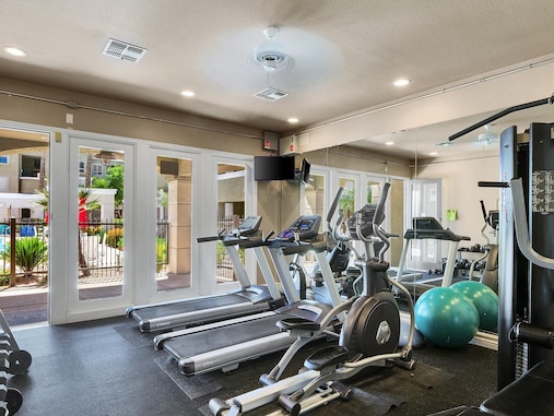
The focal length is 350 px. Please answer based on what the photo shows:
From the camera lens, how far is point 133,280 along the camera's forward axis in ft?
15.1

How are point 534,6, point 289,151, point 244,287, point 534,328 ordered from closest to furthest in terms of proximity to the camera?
point 534,328 < point 534,6 < point 244,287 < point 289,151

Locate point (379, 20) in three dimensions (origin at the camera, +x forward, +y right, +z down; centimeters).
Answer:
(276, 76, -140)

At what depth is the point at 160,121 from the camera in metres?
4.91

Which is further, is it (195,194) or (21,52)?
(195,194)

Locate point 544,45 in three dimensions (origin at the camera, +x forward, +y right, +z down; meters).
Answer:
(3.14, 2.24, -1.36)

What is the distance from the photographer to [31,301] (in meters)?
5.07

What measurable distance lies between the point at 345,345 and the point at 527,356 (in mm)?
1065

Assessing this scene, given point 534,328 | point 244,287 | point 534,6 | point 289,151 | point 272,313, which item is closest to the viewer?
point 534,328

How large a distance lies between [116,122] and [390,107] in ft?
11.5

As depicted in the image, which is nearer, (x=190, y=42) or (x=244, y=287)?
(x=190, y=42)

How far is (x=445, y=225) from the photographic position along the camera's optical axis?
423 centimetres

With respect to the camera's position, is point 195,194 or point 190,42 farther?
point 195,194

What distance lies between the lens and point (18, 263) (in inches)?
241

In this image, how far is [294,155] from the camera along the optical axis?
6.02m

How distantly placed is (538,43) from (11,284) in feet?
26.1

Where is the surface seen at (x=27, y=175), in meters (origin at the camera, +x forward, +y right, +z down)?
(11.51, -8.34, -1.09)

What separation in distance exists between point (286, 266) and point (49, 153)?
3.08m

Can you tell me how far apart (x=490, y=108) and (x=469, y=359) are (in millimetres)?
2411

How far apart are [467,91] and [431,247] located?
191 centimetres

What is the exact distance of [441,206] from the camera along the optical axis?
169 inches

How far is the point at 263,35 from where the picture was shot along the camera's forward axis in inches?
116

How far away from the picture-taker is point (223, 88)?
4159 millimetres
